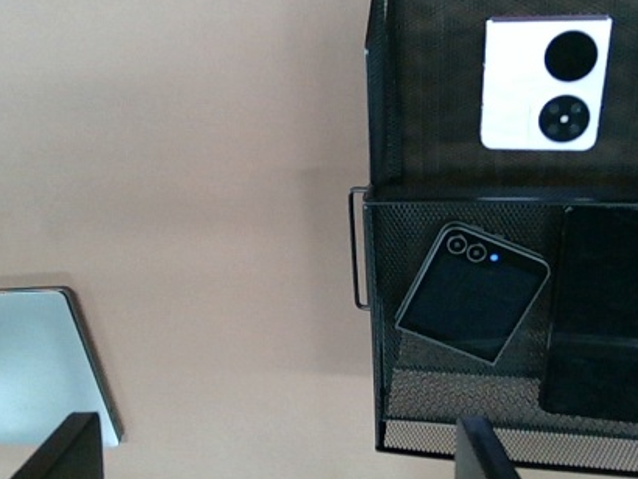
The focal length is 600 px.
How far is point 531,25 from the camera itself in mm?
361

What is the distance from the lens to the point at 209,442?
2.275 feet

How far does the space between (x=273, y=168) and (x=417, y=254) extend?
0.614ft

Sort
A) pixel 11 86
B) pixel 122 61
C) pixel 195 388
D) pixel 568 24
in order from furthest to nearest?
pixel 195 388
pixel 11 86
pixel 122 61
pixel 568 24

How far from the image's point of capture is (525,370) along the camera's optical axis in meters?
0.459

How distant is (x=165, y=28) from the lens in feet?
1.630

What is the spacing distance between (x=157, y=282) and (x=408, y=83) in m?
0.319

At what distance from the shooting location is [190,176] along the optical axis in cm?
55.2

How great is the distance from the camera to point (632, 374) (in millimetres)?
394

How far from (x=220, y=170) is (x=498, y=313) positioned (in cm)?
27.6

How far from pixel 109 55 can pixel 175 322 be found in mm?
273

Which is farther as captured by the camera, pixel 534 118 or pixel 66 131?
pixel 66 131

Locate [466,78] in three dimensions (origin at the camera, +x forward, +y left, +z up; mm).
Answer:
(460, -114, 125)

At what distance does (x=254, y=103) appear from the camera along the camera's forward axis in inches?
20.03

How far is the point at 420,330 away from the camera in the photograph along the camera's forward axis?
0.416 metres

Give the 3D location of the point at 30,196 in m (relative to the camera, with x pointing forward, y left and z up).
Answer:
(0.600, 0.288, 0.043)

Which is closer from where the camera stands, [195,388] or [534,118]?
[534,118]

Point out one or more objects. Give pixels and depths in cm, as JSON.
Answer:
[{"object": "long black slab", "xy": [616, 311], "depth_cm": 37.7}]
